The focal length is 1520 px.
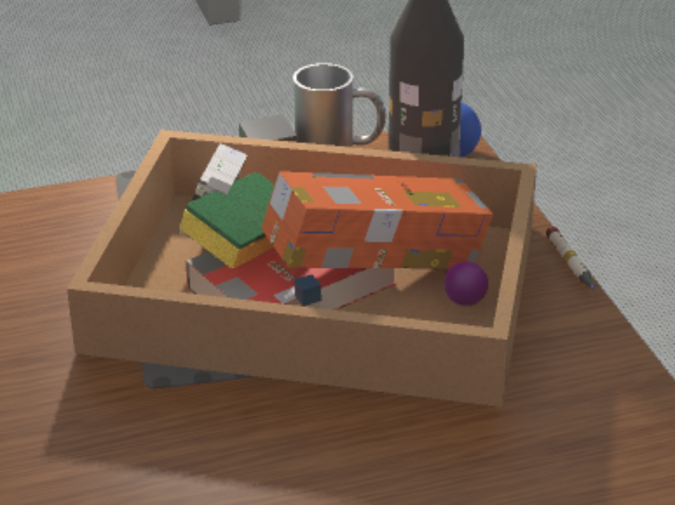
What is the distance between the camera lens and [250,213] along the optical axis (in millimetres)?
1471

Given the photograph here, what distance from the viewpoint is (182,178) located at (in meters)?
1.64

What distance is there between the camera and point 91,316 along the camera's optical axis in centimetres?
139.2

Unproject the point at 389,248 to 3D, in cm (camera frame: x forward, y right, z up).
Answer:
(144.7, 5.0, 0.4)

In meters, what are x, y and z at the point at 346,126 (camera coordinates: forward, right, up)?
(1.673, 0.010, 0.139)

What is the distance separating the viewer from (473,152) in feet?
5.69

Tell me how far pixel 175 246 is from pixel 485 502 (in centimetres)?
47.1

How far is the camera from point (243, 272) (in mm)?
1467

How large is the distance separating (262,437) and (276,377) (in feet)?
0.26

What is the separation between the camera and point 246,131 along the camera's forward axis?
5.470 feet

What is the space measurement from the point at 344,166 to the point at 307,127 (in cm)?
9.9

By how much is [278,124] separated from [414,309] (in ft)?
1.04

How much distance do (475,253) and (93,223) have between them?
0.41 metres

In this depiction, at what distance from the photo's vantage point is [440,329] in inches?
52.24

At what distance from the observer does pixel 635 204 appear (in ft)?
9.31

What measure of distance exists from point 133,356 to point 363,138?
0.43 metres

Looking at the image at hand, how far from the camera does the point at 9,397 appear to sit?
1.37 meters

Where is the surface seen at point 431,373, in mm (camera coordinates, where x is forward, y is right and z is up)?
(1352, 83, -107)
